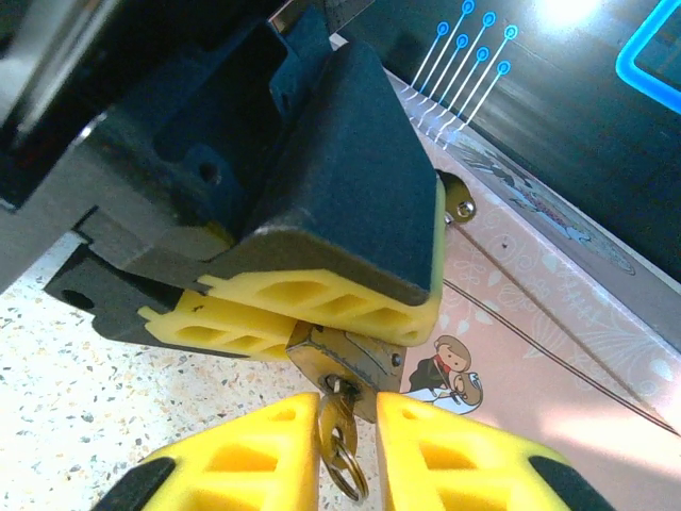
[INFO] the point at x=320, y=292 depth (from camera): 7.1 cm.
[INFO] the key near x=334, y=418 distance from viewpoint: 8.6 cm.
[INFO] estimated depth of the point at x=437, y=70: 62.6 cm.
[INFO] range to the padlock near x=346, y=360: 8.8 cm.
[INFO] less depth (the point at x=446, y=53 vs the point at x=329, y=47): The point at x=329, y=47.
